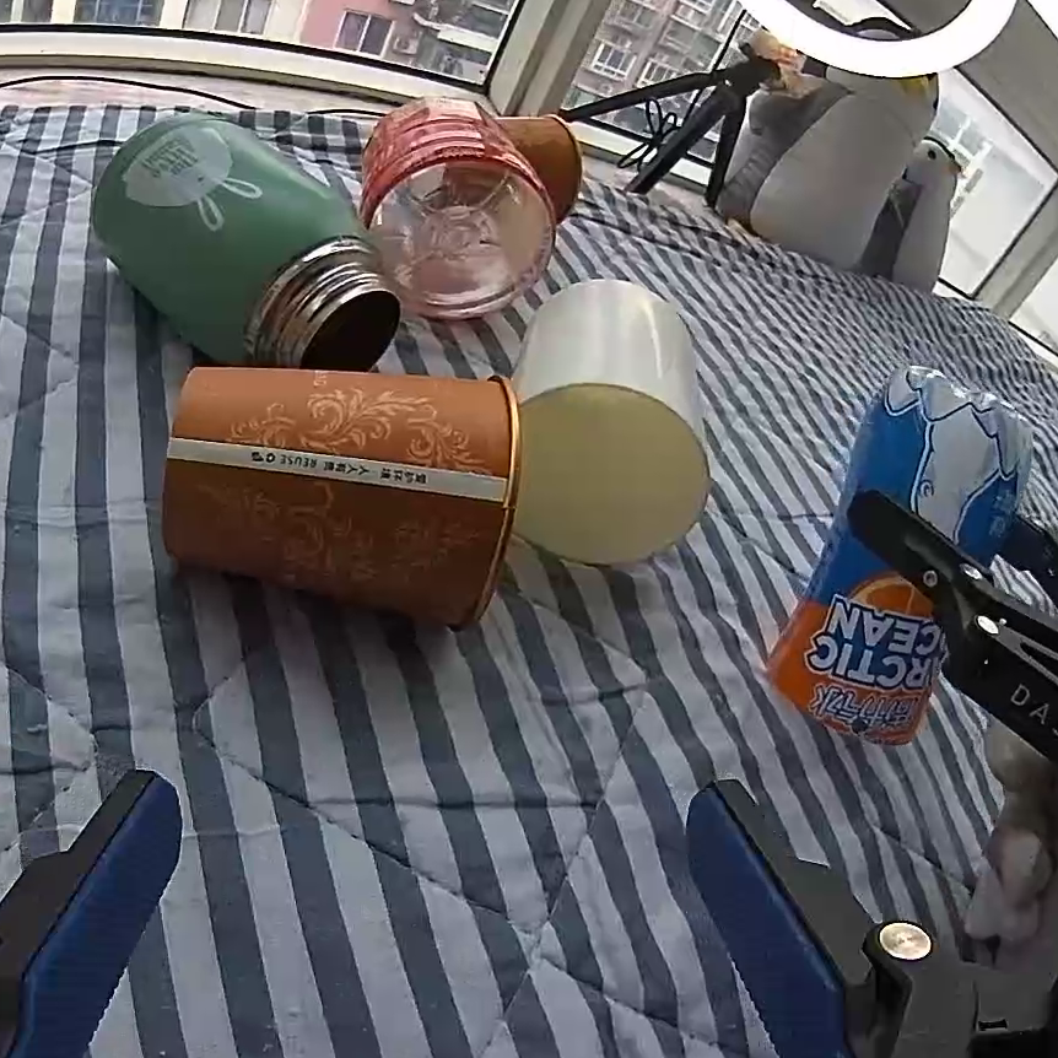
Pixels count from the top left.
From the camera's view, relative to the white cup at [611, 436], the orange patterned cup at [345, 485] is on the left.
Sliding the white cup at [611, 436] over to the green steel flask would move it in the image in this vertical direction: up.
In camera directions, the green steel flask at [249, 253] must be moved to the orange patterned cup at [345, 485] by 0.04 meters right, 0.08 meters down and 0.05 meters back.
Horizontal move in the image needed to bring the blue-orange printed cup at [857, 657] to the white cup at [611, 436]: left.
Sliding the blue-orange printed cup at [857, 657] over to the orange patterned cup at [345, 485] would move it in the image in this vertical direction: up.
